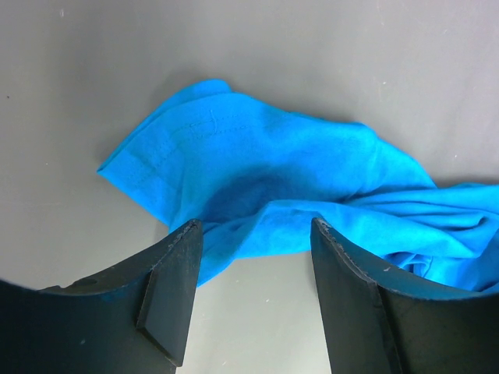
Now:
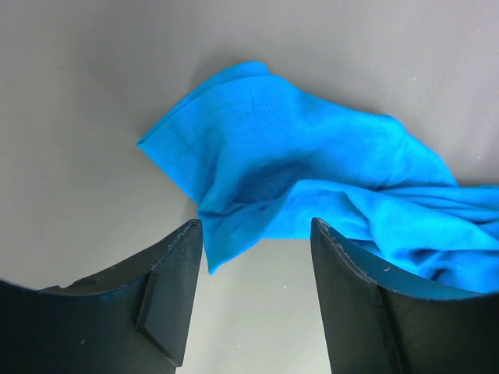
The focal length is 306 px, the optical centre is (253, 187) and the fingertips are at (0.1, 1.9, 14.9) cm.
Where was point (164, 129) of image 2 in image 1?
[124, 154]
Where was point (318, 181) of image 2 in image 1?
[291, 200]
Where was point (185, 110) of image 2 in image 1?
[146, 132]
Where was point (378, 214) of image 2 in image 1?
[355, 231]
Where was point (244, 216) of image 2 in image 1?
[216, 238]
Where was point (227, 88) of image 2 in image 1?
[186, 109]
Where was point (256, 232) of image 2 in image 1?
[226, 256]
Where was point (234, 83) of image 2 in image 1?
[192, 103]
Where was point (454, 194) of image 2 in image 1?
[433, 197]
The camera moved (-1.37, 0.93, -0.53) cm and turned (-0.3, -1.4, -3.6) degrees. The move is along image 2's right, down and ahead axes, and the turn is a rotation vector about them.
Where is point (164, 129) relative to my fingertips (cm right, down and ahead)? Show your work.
Match in image 1: (124, 154)
Lens distortion: small
Without the rotation = (124, 154) rotated by (0.3, 1.4, 3.6) degrees = (135, 145)
Shift in x = 135 - 164 = -29 px
Pixels from centre = 135 - 253 = -118 px
Depth = (focal length · move right - pixels from centre · move ahead) / shift = (306 · (-1.37) - (-118) · (-0.53)) / (-29) = (-419.22 - 62.54) / (-29) = -481.76 / (-29) = 16.6 cm
Right of the camera = (x - centre x) · depth / focal length = (164 - 253) · 16.6 / 306 = -4.8 cm
Down from the camera = (y - centre y) · depth / focal length = (129 - 187) · 16.6 / 306 = -3.1 cm
From the fingertips = (right, down, depth) - fingertips = (-4.8, -3.1, 16.6) - (0.1, 1.9, 14.9) = (-4.9, -5.0, 1.7) cm
Between the fingers? no
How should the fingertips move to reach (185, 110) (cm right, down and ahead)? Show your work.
Match in image 1: (146, 132)
Lens distortion: small
Without the rotation = (146, 132) rotated by (0.3, 1.4, 3.6) degrees = (158, 124)
Shift in x = 158 - 185 = -27 px
Pixels from centre = 158 - 253 = -95 px
Depth = (focal length · move right - pixels from centre · move ahead) / shift = (306 · (-1.37) - (-95) · (-0.53)) / (-27) = (-419.22 - 50.35) / (-27) = -469.57 / (-27) = 17.4 cm
Right of the camera = (x - centre x) · depth / focal length = (185 - 253) · 17.4 / 306 = -3.9 cm
Down from the camera = (y - centre y) · depth / focal length = (110 - 187) · 17.4 / 306 = -4.4 cm
From the fingertips = (right, down, depth) - fingertips = (-3.9, -4.4, 17.4) - (0.1, 1.9, 14.9) = (-4.0, -6.3, 2.5) cm
Between the fingers? no
